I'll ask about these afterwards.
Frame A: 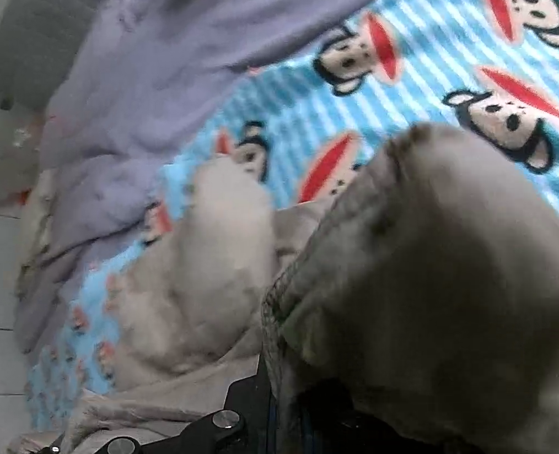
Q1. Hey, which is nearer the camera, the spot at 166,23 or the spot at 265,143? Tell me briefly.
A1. Should be the spot at 265,143.

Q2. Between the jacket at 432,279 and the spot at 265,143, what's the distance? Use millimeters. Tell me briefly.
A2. Around 254 mm, point to point.

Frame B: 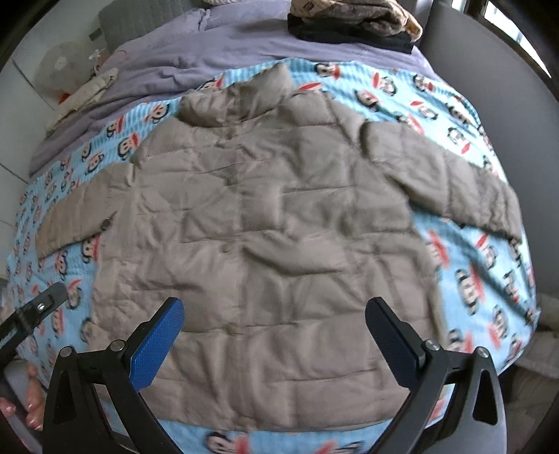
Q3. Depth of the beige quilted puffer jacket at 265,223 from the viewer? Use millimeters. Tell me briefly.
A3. It's 271 mm away.

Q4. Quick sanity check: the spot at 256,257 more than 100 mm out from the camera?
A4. yep

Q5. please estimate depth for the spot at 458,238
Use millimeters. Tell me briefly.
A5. Roughly 264 mm.

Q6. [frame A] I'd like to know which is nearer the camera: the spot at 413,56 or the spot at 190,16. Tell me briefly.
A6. The spot at 413,56 sits closer.

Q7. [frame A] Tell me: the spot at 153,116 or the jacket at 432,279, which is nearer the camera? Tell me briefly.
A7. Going with the jacket at 432,279.

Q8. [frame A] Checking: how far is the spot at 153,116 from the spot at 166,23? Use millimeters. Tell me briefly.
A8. approx 251 mm

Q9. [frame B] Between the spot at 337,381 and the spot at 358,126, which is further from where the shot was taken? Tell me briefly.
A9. I'd go with the spot at 358,126.

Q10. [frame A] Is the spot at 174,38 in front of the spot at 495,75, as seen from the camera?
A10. nope

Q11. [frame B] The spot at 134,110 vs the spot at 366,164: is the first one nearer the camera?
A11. nope

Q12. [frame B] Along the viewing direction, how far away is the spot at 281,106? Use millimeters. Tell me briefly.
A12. That's 320 mm.

